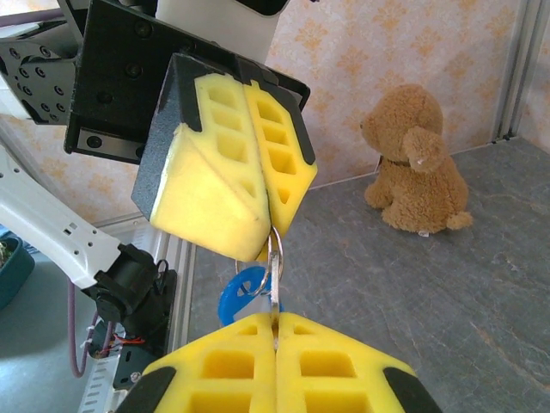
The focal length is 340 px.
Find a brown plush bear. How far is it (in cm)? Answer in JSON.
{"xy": [418, 188], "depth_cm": 51.7}
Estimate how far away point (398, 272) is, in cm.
51.1
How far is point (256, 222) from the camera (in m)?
0.091
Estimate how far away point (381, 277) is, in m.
0.510
